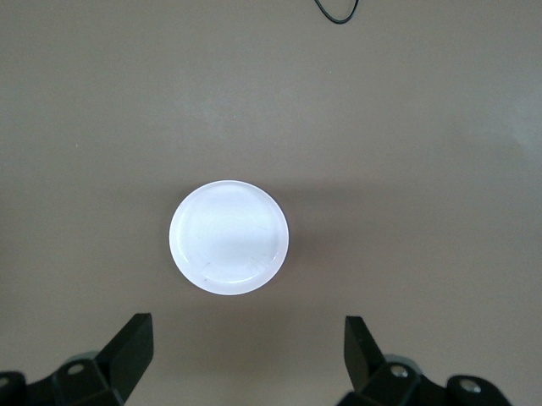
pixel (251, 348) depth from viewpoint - 22.1 in
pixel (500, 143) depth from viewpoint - 20.9 in
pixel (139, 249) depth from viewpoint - 20.5 in
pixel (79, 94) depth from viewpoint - 18.8 in
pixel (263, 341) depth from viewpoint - 22.1 in
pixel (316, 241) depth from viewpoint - 21.2 in
